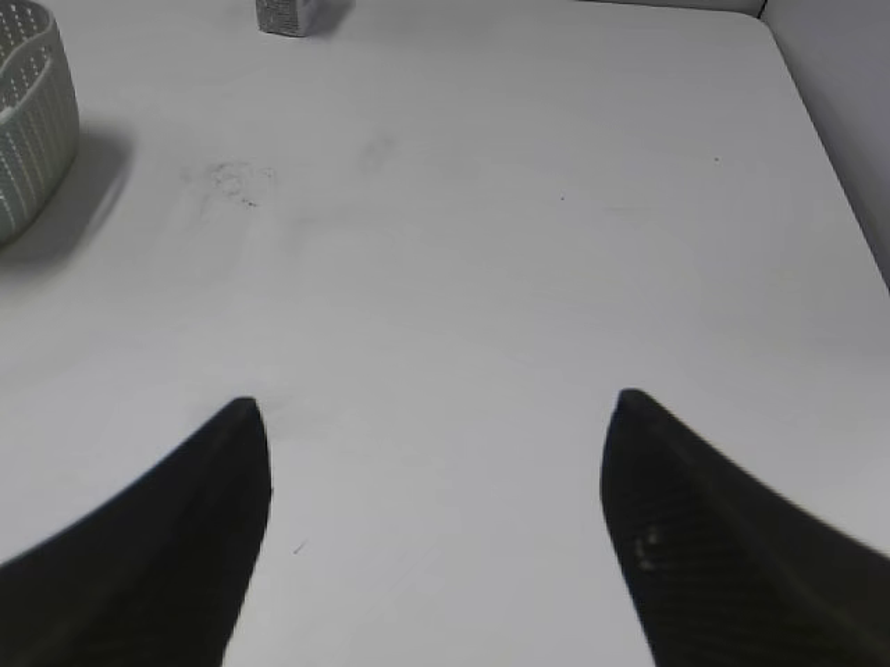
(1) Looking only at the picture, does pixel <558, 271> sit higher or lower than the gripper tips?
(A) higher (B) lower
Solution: A
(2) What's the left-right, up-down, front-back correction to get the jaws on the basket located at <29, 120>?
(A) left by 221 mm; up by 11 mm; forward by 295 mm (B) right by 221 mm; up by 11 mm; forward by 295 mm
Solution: A
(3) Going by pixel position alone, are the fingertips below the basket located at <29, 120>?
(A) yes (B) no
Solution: A
